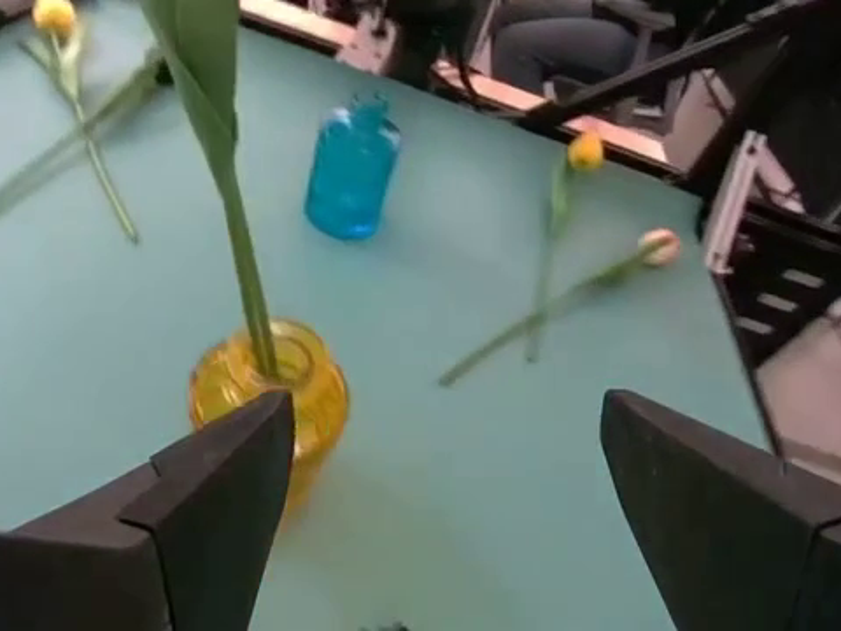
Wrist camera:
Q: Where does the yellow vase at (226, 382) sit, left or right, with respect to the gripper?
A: Left
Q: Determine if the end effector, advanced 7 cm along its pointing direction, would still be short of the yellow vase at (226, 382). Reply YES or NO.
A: YES
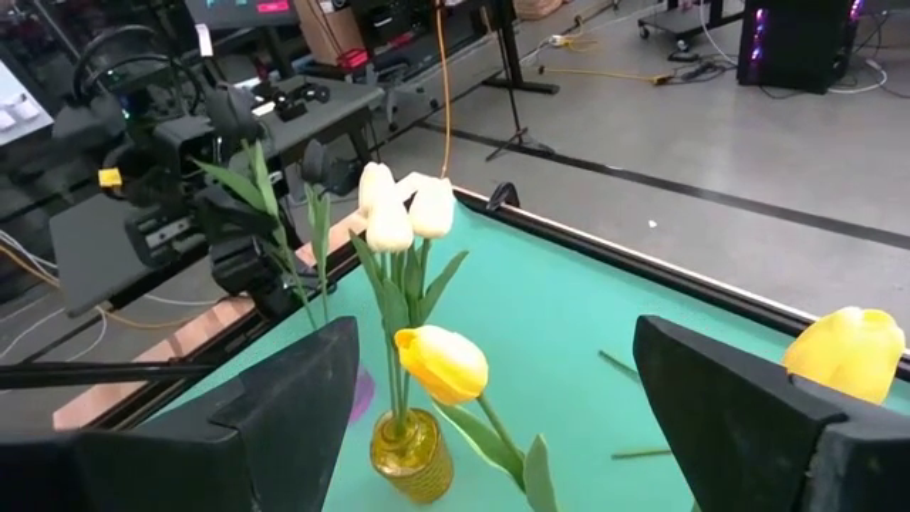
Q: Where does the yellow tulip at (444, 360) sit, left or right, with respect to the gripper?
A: Left
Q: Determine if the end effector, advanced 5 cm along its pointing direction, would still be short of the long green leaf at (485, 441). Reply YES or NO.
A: YES
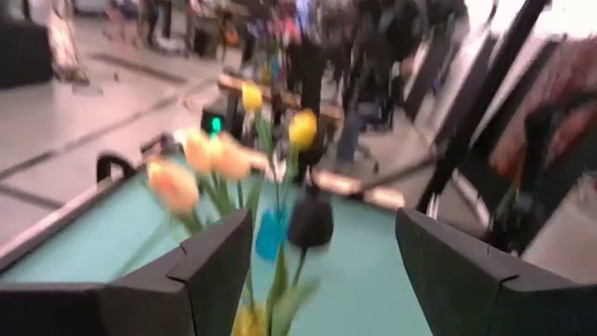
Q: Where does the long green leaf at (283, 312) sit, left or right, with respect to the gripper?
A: Left
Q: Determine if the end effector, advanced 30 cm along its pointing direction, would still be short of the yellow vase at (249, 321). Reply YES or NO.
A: NO
